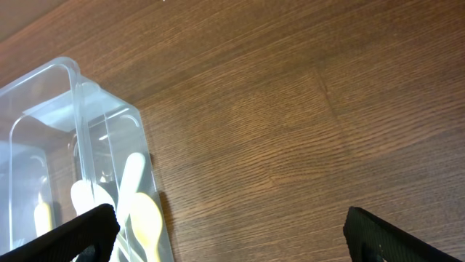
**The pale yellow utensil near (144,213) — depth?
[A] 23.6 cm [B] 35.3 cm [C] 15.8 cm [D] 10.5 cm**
[A]

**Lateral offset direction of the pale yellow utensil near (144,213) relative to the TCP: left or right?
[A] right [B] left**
[B]

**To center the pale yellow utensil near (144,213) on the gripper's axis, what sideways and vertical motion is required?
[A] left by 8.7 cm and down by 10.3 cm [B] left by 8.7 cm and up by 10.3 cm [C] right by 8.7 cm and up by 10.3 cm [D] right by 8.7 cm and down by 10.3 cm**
[A]

